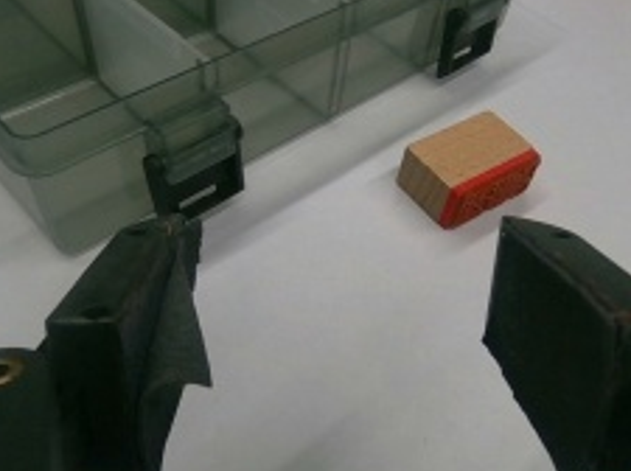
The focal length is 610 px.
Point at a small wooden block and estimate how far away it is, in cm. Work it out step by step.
Location: (469, 166)
Edges: (412, 196), (521, 139)
Size in pixels = √((521 − 412)² + (196 − 139)²) = 123 px
True size ≈ 3.8 cm
Distance = focal length × true size ÷ size in pixels = 610 × 3.8 ÷ 123 = 18.8 cm
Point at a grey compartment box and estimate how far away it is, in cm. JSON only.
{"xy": [130, 99], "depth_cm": 13.7}
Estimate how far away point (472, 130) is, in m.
0.185
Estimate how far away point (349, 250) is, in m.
0.173
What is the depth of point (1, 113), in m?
0.187
